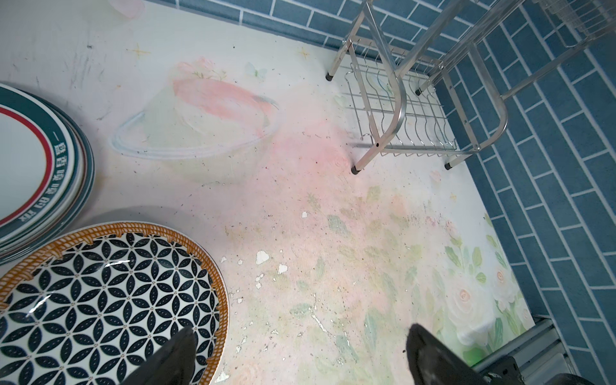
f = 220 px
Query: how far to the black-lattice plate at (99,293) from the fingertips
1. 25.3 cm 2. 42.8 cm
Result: 1
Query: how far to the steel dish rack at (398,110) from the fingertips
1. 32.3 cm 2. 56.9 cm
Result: 1
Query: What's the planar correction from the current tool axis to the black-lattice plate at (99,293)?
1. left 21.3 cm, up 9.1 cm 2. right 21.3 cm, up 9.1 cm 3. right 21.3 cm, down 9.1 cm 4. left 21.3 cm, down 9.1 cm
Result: 4
